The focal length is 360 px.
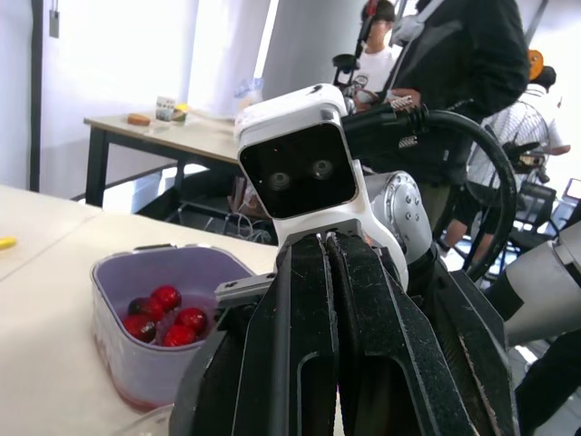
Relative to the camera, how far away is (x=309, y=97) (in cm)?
13.6

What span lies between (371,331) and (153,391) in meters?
0.29

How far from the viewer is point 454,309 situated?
8.6cm

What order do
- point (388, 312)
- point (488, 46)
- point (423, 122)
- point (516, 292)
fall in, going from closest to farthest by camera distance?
point (388, 312)
point (423, 122)
point (516, 292)
point (488, 46)

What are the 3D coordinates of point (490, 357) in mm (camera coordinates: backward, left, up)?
(-71, -40, -28)

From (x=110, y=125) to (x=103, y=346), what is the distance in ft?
3.24

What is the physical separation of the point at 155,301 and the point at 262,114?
29.7 centimetres

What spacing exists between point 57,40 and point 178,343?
1.10 m

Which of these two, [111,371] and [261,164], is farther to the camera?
[111,371]

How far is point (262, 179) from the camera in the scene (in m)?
0.14

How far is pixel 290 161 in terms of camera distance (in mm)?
136

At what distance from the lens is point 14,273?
0.40 meters

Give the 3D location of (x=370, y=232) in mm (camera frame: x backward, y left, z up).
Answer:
(-154, -34, -6)

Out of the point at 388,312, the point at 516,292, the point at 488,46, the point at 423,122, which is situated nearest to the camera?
the point at 388,312

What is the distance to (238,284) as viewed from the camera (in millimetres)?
147

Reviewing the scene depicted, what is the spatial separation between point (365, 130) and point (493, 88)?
1.00 m

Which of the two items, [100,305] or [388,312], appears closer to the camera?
[388,312]

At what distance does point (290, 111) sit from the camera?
0.13 metres

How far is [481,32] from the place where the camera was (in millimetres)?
928

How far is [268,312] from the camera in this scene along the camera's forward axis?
6.6 cm

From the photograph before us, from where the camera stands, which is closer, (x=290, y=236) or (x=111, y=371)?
(x=290, y=236)

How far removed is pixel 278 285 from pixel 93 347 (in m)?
0.34

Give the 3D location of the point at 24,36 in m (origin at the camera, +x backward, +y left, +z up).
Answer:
(-0.943, 0.716, 0.486)
